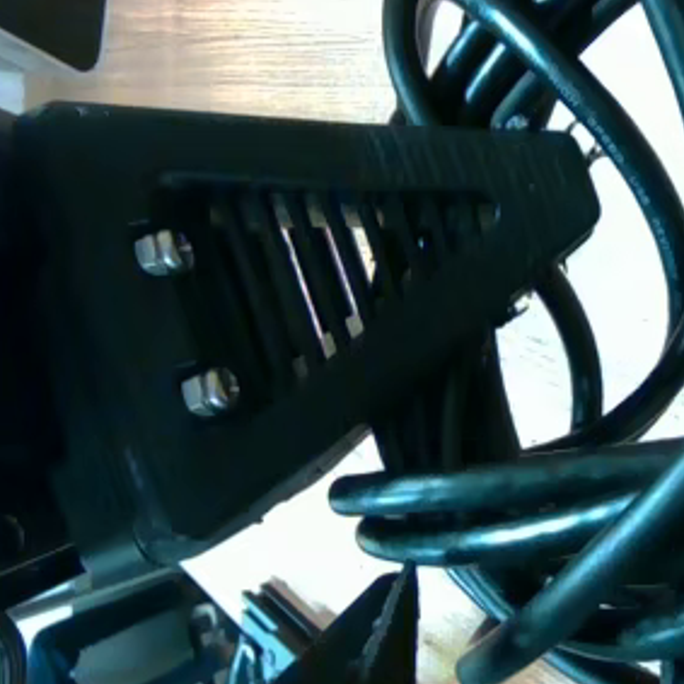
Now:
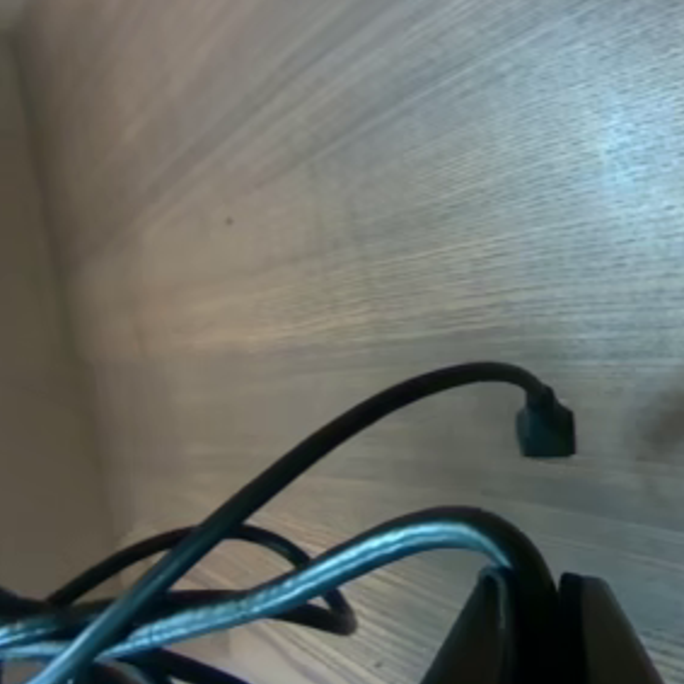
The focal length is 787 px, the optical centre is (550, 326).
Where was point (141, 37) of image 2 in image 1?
out of view
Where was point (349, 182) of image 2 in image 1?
out of view
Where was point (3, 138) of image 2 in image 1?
out of view
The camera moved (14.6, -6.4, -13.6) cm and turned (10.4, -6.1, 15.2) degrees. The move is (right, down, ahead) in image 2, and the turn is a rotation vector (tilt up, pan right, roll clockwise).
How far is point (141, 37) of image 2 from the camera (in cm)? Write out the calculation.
Match in image 1: out of view, so can't triangulate
Depth by eye ≈ 58.3 cm
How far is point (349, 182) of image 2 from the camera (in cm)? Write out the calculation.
Match in image 1: out of view, so can't triangulate
Depth by eye ≈ 40.9 cm
